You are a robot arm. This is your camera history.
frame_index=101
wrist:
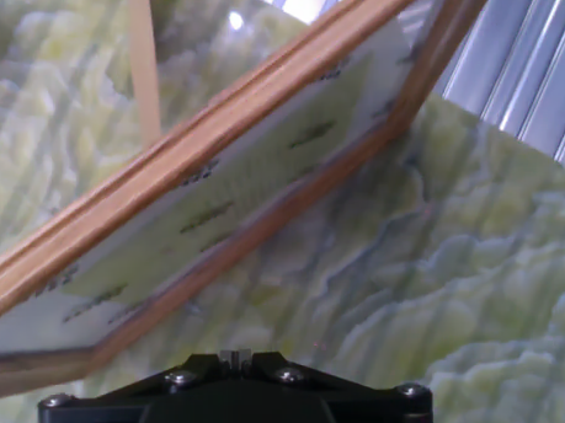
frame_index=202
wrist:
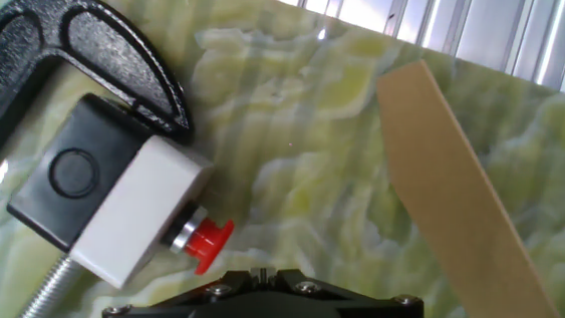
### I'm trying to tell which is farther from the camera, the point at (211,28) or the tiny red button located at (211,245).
the point at (211,28)

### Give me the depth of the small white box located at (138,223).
220 millimetres

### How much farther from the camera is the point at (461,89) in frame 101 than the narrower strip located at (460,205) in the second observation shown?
268 millimetres

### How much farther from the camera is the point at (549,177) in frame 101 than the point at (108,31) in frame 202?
243 millimetres

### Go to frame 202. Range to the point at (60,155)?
218 millimetres

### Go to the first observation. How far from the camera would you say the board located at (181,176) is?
211 millimetres

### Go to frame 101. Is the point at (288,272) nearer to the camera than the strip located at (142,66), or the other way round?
the strip located at (142,66)

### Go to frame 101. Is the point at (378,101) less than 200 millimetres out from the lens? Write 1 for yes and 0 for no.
0

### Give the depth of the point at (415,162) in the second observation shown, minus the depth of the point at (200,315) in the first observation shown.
-190 millimetres

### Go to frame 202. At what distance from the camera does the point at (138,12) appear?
286 millimetres

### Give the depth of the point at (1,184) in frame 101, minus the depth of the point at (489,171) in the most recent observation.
124 millimetres

